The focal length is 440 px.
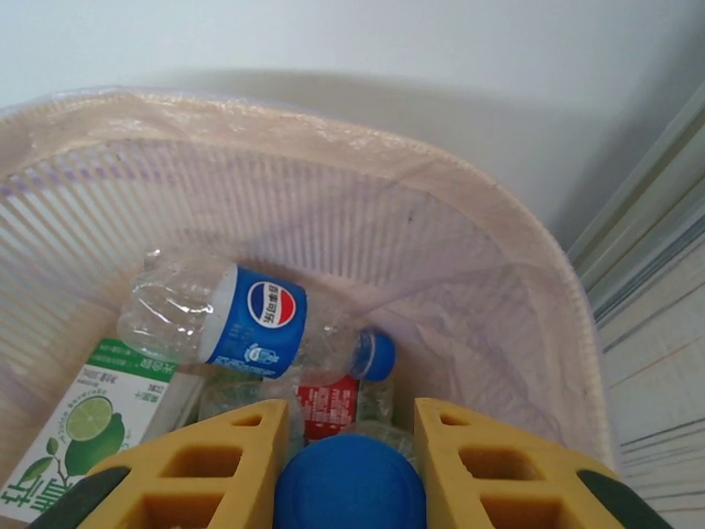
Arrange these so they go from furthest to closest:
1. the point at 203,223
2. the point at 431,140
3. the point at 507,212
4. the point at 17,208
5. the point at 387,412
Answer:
the point at 431,140, the point at 387,412, the point at 203,223, the point at 17,208, the point at 507,212

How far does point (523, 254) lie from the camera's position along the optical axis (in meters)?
0.16

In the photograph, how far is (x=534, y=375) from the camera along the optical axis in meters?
0.16

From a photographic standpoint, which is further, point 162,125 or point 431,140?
point 431,140

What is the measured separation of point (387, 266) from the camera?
0.734ft

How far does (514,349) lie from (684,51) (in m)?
0.25

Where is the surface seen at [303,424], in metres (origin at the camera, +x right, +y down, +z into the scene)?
(-0.027, 0.096, 0.255)

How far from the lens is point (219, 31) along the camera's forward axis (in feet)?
0.90

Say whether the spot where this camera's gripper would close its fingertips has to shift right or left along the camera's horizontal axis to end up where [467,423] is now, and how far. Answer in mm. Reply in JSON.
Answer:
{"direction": "right", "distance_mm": 21}

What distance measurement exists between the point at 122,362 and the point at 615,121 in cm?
37.2

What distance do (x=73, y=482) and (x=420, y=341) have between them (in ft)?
0.62

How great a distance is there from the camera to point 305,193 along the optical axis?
203 millimetres

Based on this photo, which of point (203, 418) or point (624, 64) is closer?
point (203, 418)

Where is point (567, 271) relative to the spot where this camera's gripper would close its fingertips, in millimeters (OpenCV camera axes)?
(73, -31, 52)

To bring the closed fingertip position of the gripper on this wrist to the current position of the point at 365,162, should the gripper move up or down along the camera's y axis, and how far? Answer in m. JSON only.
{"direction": "up", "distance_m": 0.075}

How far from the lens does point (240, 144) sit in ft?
0.62

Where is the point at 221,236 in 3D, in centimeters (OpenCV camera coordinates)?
(-7.0, -1.4, 23.8)

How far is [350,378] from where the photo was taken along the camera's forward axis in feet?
0.89

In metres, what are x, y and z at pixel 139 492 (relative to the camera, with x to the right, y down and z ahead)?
(-0.029, 0.031, 0.058)

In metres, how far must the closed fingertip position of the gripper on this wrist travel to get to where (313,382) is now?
0.17

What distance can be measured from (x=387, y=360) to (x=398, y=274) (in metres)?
0.07

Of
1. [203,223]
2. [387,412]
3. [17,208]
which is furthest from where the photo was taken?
[387,412]

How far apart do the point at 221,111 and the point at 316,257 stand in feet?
0.30

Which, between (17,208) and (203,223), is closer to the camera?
(17,208)

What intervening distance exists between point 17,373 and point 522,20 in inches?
13.18

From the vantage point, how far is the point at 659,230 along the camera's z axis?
1.004 ft

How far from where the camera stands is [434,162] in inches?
6.59
